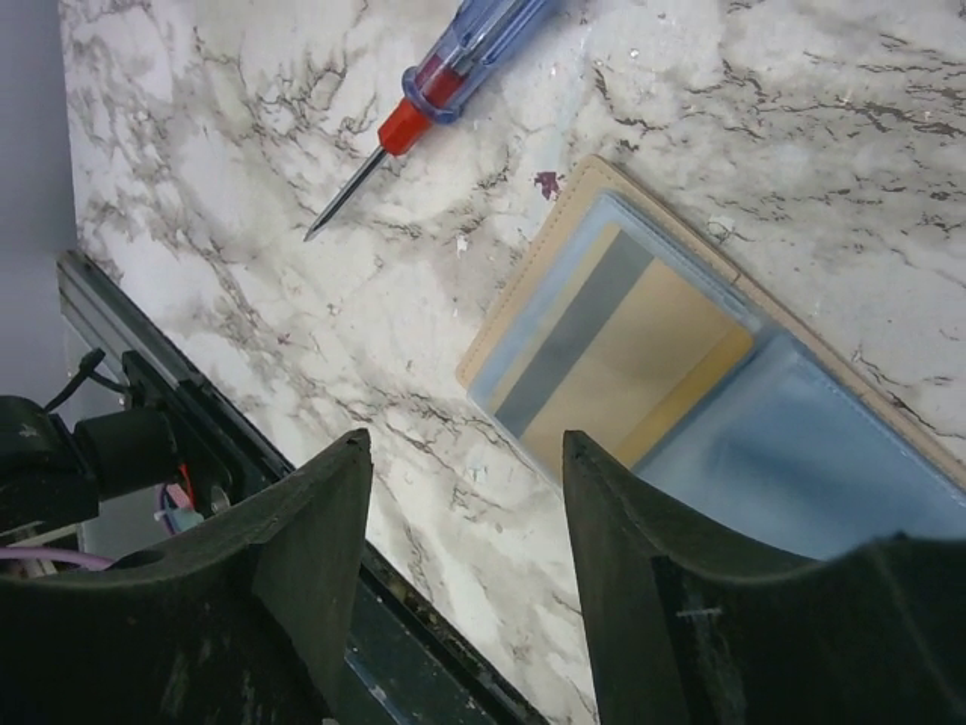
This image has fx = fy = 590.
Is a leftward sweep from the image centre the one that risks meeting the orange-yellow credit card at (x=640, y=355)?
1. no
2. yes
1
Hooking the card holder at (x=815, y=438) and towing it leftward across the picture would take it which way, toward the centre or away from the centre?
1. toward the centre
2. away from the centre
1
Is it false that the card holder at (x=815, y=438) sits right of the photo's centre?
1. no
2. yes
1
